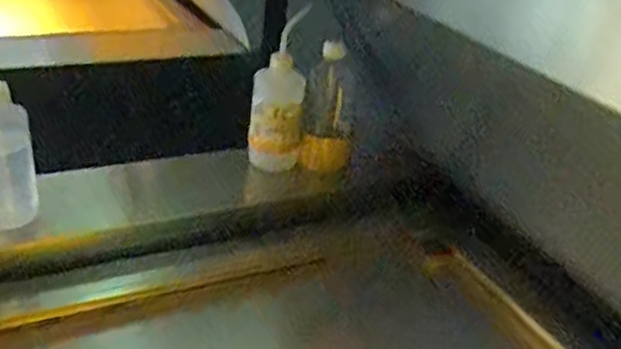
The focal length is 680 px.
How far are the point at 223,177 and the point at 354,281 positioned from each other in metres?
0.336

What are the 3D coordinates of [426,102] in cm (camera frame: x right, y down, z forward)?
(16.8, -10.5, 99.8)

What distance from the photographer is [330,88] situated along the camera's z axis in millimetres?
1016

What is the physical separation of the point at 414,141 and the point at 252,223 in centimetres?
27.2

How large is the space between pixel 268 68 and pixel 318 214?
23.3 cm

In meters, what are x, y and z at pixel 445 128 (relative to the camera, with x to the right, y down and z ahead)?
(0.198, -0.067, 1.003)

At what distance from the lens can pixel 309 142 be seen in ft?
3.420

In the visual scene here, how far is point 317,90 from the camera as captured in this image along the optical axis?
1.027m

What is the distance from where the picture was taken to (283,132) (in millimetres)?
1035

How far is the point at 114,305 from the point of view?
2.730 ft

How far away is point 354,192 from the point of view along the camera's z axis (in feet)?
3.285

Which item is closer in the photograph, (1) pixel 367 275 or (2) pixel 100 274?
(2) pixel 100 274

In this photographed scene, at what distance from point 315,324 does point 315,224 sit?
0.136m

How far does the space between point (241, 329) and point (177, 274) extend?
0.384 feet

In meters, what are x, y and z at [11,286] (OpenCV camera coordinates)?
(-0.349, 0.131, 0.796)

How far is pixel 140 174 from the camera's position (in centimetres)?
101.3

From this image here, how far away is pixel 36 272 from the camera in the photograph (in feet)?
2.679

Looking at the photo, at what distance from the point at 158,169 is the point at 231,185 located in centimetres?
17.5

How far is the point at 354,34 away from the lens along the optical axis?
991mm

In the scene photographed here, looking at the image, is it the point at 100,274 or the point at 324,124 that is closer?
the point at 100,274
